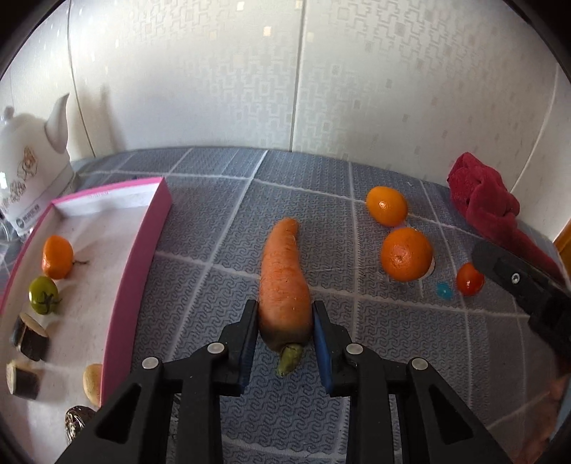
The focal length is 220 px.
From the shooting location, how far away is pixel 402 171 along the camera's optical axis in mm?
260

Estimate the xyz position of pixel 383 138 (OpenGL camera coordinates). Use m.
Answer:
(0.126, 0.139, -0.230)

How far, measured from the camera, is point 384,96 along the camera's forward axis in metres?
0.188

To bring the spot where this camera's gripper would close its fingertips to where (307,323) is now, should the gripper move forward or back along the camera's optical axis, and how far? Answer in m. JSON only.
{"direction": "back", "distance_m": 0.029}

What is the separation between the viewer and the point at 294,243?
14.3cm

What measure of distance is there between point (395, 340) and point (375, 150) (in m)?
0.229

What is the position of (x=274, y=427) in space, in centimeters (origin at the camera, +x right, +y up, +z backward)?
(-0.5, -9.5, -8.8)

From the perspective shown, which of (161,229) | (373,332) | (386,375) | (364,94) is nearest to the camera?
(386,375)

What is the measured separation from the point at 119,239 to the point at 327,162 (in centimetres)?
24.0

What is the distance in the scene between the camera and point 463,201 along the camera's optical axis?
18.8 cm

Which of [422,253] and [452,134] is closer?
[422,253]

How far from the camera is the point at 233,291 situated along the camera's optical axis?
13.9cm

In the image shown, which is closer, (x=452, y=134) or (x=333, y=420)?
(x=333, y=420)

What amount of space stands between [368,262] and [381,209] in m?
0.049

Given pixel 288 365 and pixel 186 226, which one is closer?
pixel 288 365

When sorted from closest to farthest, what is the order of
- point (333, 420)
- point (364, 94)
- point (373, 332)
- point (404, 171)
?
1. point (333, 420)
2. point (373, 332)
3. point (364, 94)
4. point (404, 171)

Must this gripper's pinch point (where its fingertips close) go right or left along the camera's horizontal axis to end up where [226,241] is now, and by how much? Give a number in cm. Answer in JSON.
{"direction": "left", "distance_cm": 4.3}

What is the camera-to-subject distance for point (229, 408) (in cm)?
9.3

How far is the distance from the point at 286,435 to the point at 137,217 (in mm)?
210

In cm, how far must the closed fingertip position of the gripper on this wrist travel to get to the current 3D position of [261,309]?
2.7

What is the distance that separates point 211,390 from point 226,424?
6.1 cm

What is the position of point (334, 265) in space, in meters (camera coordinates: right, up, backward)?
(0.037, -0.012, -0.157)

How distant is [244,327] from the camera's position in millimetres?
90

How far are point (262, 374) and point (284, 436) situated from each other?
0.039 metres

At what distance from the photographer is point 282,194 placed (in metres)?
0.203

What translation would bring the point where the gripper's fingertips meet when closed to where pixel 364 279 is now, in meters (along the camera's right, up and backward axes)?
(0.059, 0.013, -0.020)

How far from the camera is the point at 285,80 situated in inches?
7.68
